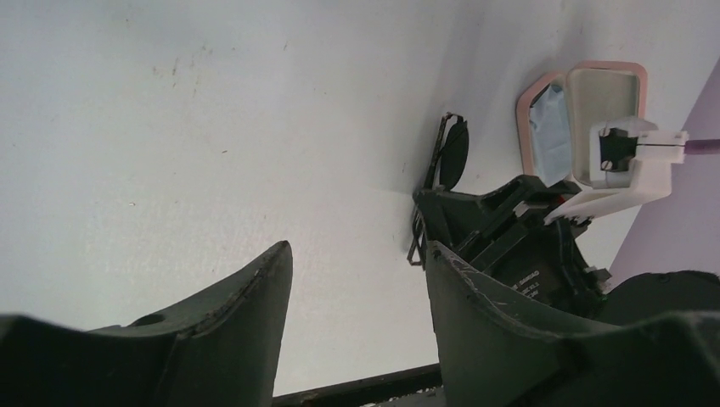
forward gripper travel left to the light blue cloth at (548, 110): 253 mm.
left or right from the gripper to the light blue cloth: Right.
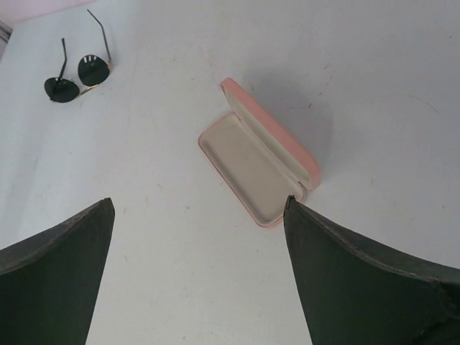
forward gripper travel left to the pink case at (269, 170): 172 mm.
left or right from the gripper to the pink case: Right.
